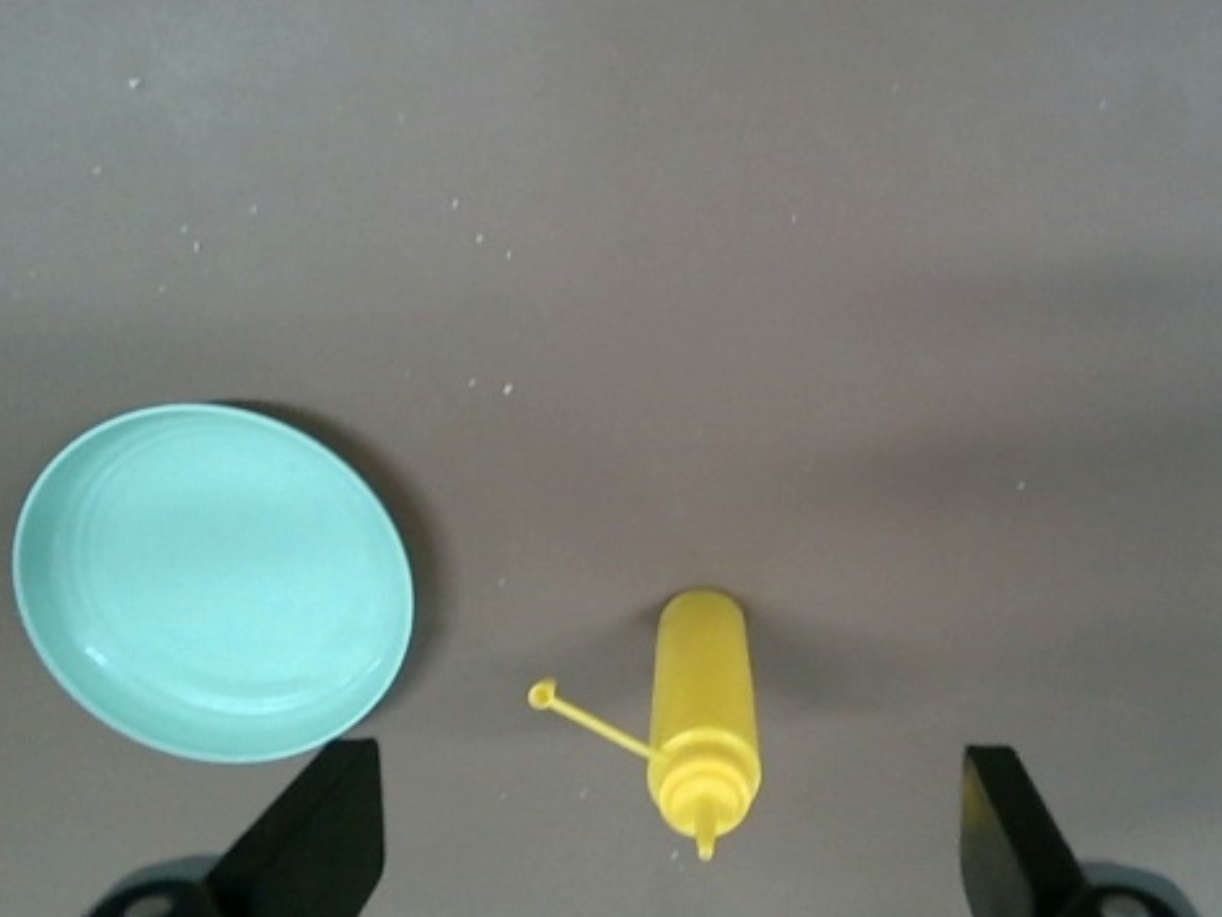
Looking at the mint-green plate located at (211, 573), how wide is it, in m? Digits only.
0.199
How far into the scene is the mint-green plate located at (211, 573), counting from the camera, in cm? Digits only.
52.7
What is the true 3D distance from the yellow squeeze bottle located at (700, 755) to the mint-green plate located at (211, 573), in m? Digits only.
0.295
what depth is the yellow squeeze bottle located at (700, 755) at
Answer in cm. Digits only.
40.9
